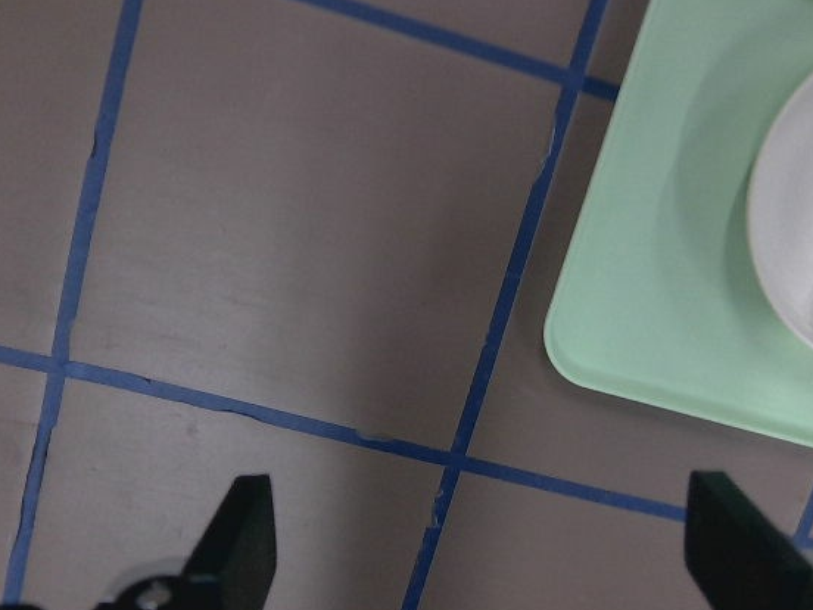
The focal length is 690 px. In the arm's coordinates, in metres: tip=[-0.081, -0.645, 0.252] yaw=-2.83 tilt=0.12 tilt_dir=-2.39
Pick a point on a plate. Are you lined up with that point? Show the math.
Plate: at (810, 177)
Where the gripper would land: (410, 324)
Error right in the picture ~ 0.235 m
Error up in the picture ~ 0.082 m
Picture right, in the arm's axes = (cos(yaw), sin(yaw)) = (cos(-2.83), sin(-2.83)) = (-0.952, -0.307)
Picture up, in the arm's axes = (-sin(yaw), cos(yaw)) = (0.307, -0.952)
Move = error right * picture right + error up * picture up = 0.235 * (-0.952, -0.307) + 0.082 * (0.307, -0.952) = (-0.199, -0.150) m
New position = tip + move = (-0.081, -0.645) + (-0.199, -0.150) = (-0.280, -0.795) m
Length of the move = sqrt((-0.199)**2 + (-0.150)**2) = 0.249 m
Lined up (within 0.02 m)? 0.249 >= 0.02, so no
